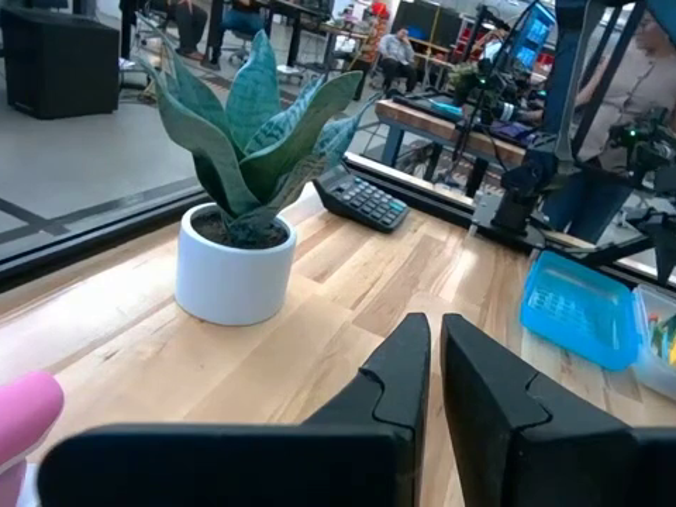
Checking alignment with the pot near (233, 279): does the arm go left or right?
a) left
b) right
a) left

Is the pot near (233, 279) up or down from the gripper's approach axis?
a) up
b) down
b) down

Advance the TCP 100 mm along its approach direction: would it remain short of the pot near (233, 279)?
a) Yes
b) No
a) Yes

